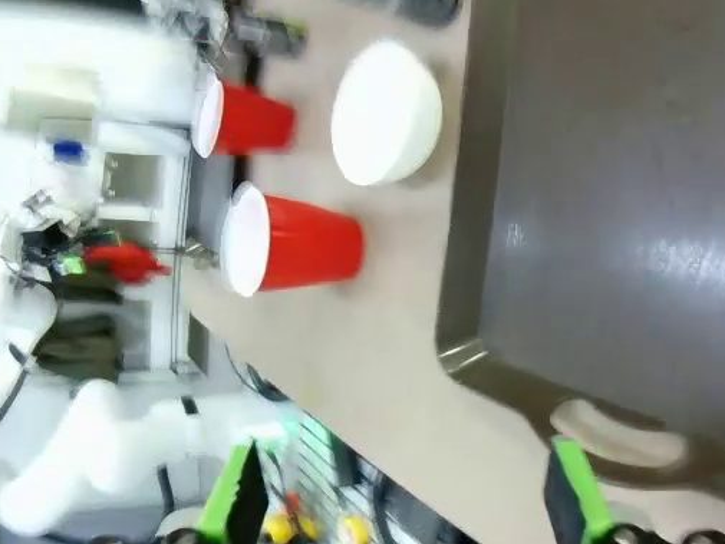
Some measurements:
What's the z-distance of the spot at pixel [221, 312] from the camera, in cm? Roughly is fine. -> 87
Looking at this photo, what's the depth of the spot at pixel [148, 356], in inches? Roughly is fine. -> 168
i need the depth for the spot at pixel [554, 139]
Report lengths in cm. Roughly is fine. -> 31
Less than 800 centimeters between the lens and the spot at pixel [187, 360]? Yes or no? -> yes
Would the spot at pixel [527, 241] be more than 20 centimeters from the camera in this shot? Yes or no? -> yes
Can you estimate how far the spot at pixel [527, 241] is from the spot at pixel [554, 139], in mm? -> 69
